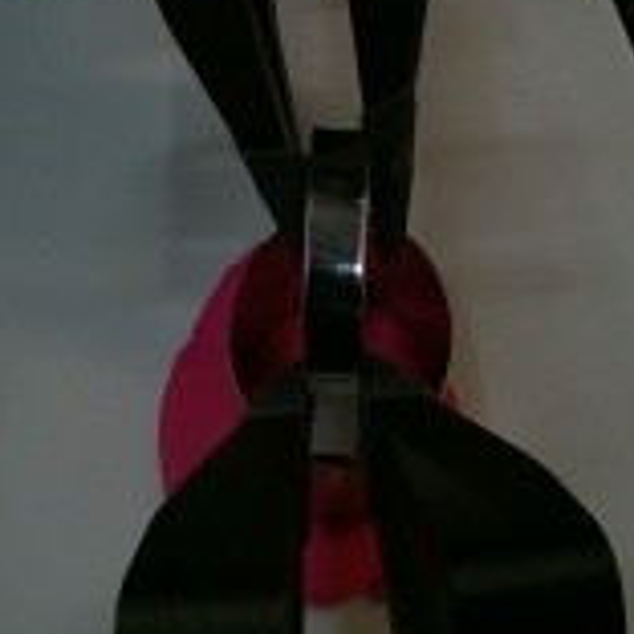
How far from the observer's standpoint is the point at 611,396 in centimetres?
18.9

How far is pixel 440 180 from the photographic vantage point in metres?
0.220

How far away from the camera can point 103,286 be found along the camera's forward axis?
206mm

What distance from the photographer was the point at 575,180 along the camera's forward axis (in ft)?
0.718

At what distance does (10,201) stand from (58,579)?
101 millimetres

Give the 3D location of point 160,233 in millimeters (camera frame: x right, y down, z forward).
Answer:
(-53, -21, 214)

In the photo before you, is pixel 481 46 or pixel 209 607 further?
pixel 481 46

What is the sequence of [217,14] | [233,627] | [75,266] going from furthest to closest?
[75,266] → [217,14] → [233,627]

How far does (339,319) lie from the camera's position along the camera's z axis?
12.4cm

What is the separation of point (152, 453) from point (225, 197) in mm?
71

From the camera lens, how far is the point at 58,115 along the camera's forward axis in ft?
0.763

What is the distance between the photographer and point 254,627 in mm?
71

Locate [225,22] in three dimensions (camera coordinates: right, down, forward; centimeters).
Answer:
(-2.1, -5.1, 14.5)

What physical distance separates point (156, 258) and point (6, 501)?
0.071m

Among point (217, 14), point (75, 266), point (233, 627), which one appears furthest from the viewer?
point (75, 266)

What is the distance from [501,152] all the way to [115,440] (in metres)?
0.148

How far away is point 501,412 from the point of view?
0.616 ft

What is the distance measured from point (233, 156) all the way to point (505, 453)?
152 mm

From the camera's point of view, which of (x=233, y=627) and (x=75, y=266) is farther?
(x=75, y=266)

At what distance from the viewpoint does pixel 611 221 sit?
0.212 m

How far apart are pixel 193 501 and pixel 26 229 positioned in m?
0.155

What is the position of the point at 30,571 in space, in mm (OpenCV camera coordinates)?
(-79, 52, 174)

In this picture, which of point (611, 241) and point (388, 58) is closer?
point (388, 58)
